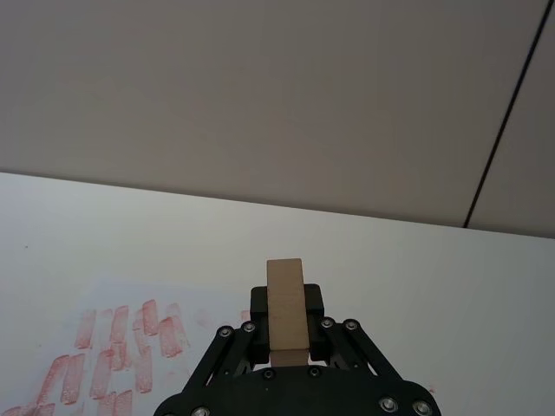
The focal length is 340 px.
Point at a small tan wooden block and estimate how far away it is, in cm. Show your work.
Position in the image: (288, 325)
Edge pixels: (268, 313), (305, 311)
Apparent span = sqrt((305 - 268)**2 + (313 - 311)**2) = 37 px
Physical span ~ 1.7 cm
Distance from the camera = focal length * physical span / apparent span = 340 * 1.7 / 37 = 15.6 cm
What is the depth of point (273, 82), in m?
0.348
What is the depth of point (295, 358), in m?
0.150
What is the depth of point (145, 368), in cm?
27.7
